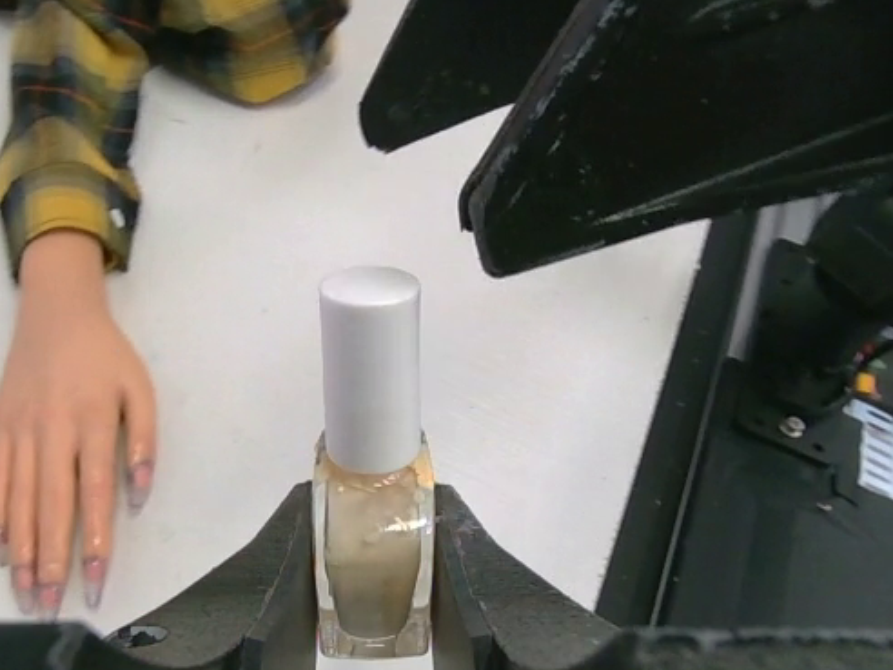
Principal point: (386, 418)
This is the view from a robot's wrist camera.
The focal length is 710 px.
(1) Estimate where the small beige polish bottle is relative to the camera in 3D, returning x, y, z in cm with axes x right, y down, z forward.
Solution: (-0.2, 0.9, 11.7)
